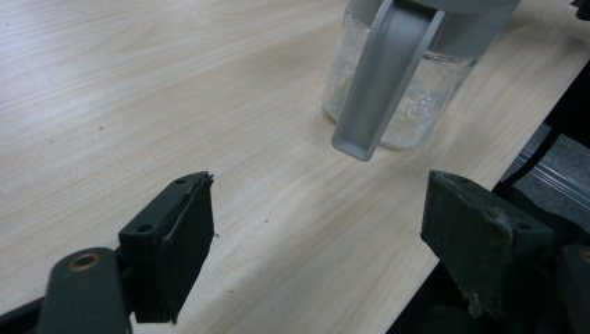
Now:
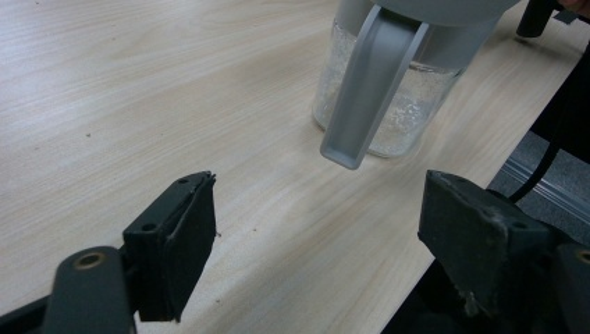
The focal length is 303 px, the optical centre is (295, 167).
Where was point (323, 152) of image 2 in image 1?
[334, 144]
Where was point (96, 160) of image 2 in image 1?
[109, 153]
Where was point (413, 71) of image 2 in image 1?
[427, 61]
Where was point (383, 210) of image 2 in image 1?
[394, 202]
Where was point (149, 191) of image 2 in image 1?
[162, 183]
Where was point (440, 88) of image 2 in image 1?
[454, 78]
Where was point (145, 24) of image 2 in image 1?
[154, 16]
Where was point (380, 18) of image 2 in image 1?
[394, 6]
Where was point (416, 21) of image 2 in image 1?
[432, 9]
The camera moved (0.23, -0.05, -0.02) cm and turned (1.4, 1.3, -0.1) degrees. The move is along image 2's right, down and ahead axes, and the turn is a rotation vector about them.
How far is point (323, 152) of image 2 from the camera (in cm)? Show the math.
Same point in image 1: (334, 144)
Lens distortion: small
With the camera's turn undone = (334, 144) rotated by (-1.4, -1.3, 0.1) degrees = (327, 152)
Shift in x = 327 - 323 = 4 px, too small to triangulate
Estimated depth ~ 15.6 cm
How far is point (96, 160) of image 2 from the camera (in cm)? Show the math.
Same point in image 1: (109, 153)
Lens distortion: small
With the camera's turn undone = (109, 153) rotated by (-1.4, -1.3, 0.1) degrees = (100, 160)
Shift in x = 100 - 96 = 4 px, too small to triangulate
Estimated depth ~ 16.2 cm
